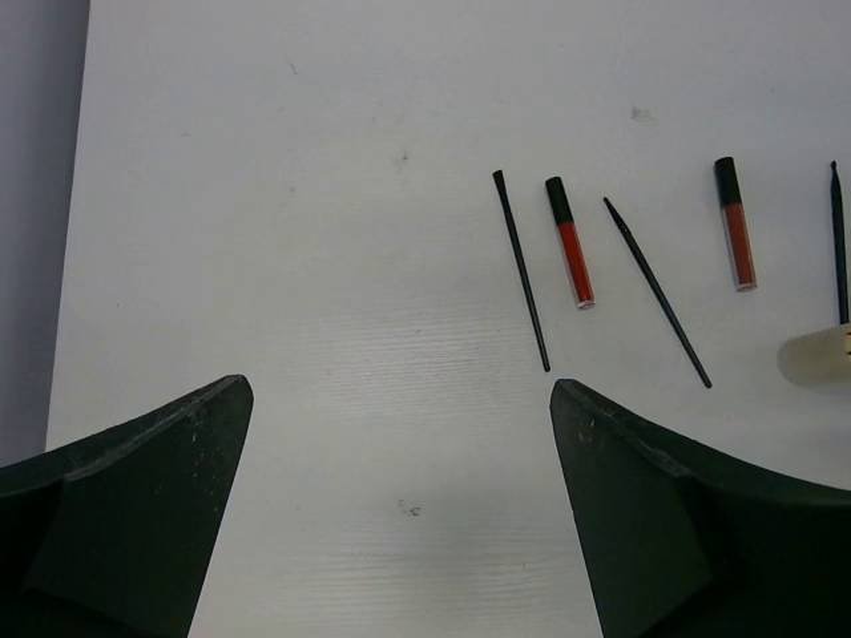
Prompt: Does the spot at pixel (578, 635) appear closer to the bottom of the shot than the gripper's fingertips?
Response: Yes.

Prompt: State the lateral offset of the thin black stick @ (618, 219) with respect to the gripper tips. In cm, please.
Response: Estimate: 15.6 cm to the right.

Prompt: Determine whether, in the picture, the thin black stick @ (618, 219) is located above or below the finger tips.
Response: In the picture, the thin black stick @ (618, 219) is above the finger tips.

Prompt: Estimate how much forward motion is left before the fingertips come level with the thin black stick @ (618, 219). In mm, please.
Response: Approx. 233 mm.

